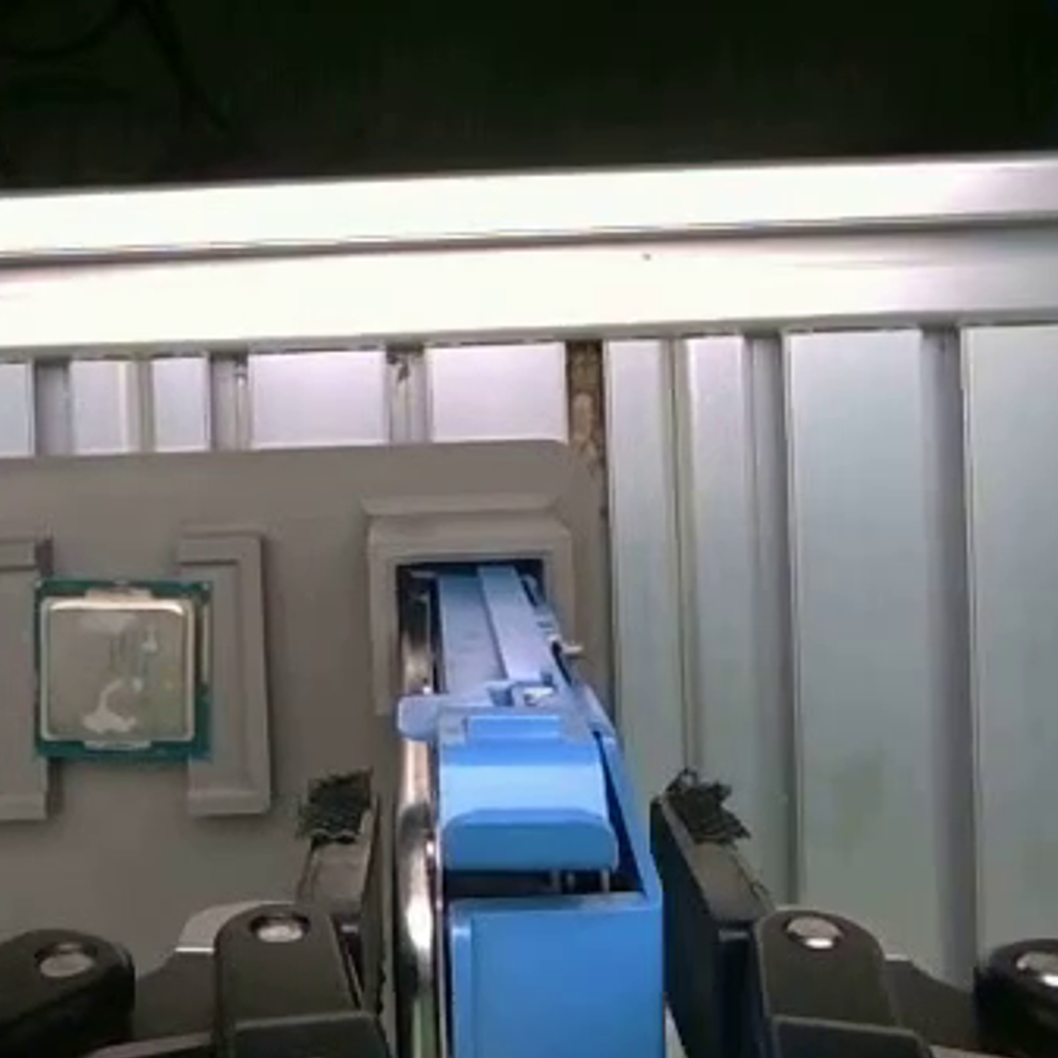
Q1. What's the depth to the processor chip, in cm? Just the number.
A1. 25.9

Q2. What does the processor chip measure across, in cm? Just the number.
A2. 3.6

Q3. what is distance between the disk at (522,764) and the processor chip at (120,670)
Use cm. Just the number.
A3. 15.4

Q4. Depth estimate for the grey fixture tray, please. Use cm. Just the number.
A4. 27.1

